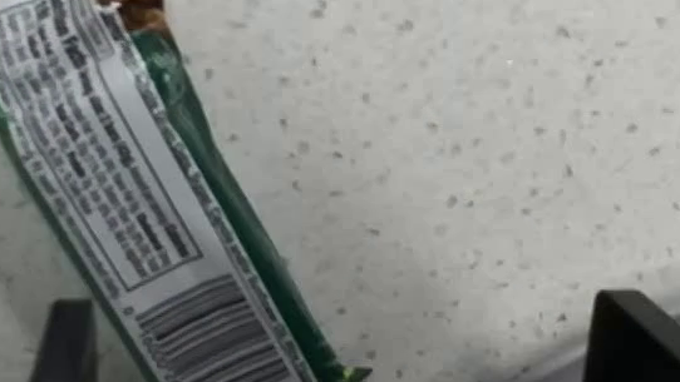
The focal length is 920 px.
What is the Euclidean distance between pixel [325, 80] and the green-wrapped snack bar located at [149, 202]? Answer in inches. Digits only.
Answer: 2.1
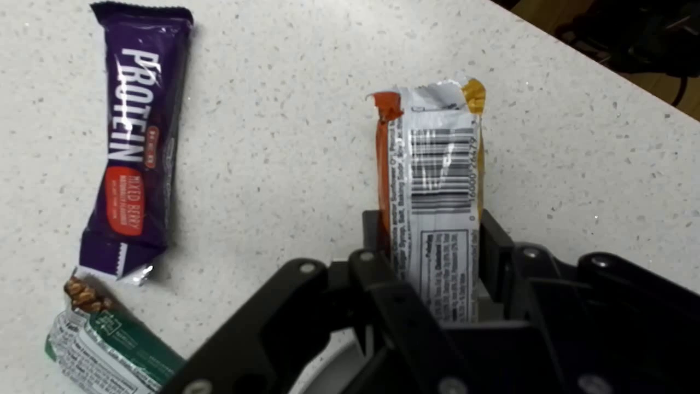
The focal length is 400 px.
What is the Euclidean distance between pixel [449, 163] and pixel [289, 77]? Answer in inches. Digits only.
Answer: 4.4
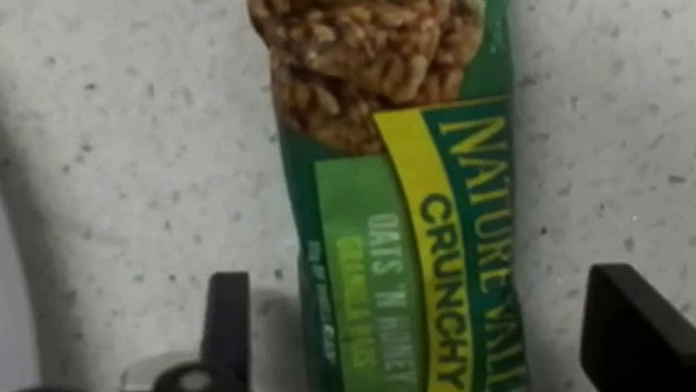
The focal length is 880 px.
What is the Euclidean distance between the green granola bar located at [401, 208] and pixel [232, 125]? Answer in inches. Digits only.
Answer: 1.6
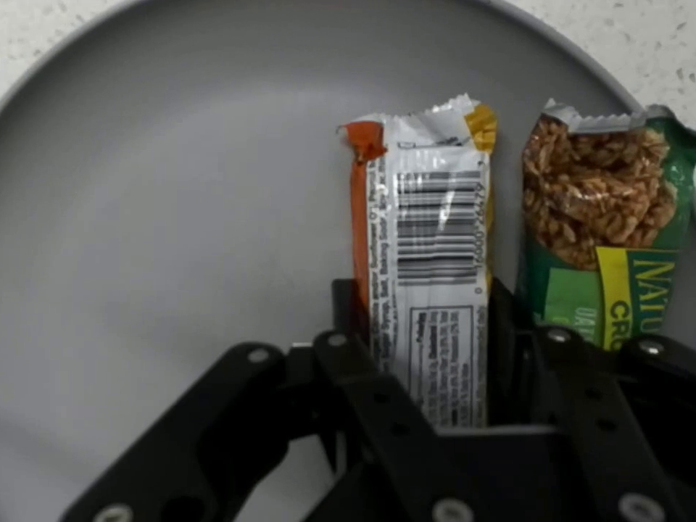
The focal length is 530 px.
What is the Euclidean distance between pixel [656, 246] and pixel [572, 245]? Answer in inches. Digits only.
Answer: 0.8
